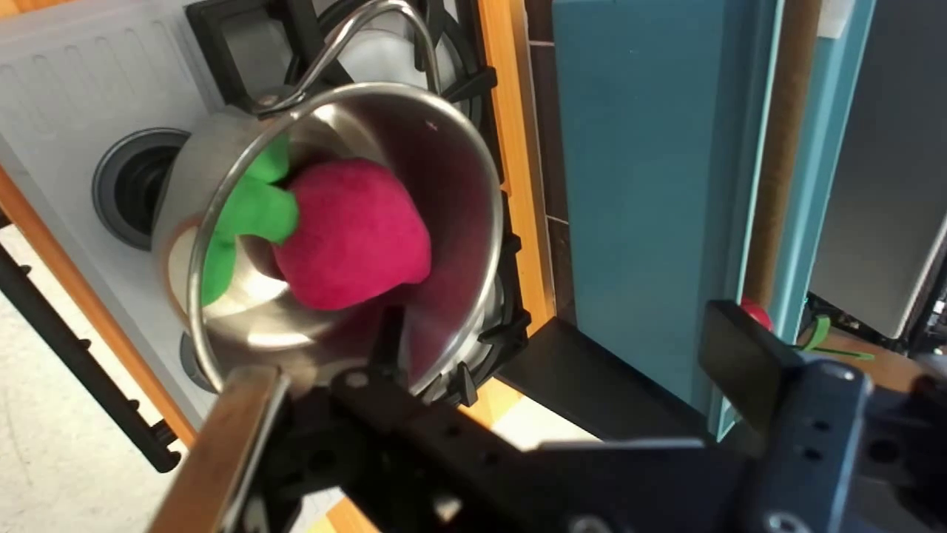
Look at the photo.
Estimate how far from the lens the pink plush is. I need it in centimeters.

22.1

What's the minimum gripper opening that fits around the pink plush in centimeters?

6.1

